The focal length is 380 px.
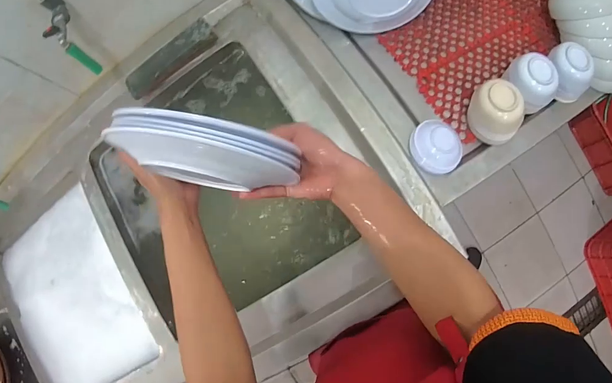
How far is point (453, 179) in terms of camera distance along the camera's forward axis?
0.595m

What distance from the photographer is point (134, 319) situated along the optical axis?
708mm

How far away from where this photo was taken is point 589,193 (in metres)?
1.303

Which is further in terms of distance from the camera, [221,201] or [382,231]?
[221,201]

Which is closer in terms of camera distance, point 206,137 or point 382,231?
point 206,137

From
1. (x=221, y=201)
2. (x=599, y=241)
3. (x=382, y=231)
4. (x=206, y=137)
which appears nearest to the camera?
(x=206, y=137)

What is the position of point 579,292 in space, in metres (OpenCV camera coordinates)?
(1.163, 0.382, 1.235)

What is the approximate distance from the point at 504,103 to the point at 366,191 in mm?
294

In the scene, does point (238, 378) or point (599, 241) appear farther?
point (599, 241)

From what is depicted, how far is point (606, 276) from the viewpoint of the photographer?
114.4 centimetres

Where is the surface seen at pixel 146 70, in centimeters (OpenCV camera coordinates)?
(-31.0, -24.7, 67.2)

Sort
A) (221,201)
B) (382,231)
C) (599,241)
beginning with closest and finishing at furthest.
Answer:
(382,231) → (221,201) → (599,241)

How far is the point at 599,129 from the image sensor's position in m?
1.135

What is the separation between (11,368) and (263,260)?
78.2 centimetres

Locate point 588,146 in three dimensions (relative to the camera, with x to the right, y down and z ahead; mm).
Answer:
(1216, -232, 1284)

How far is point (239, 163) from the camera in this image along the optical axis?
0.378 meters

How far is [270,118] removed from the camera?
72.8cm

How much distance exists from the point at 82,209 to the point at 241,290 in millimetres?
439

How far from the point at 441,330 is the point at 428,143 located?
1.084 feet

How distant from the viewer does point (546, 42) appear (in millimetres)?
619

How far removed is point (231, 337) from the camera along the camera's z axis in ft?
1.333

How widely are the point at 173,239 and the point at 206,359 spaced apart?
0.494ft

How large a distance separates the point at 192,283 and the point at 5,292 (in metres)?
0.746
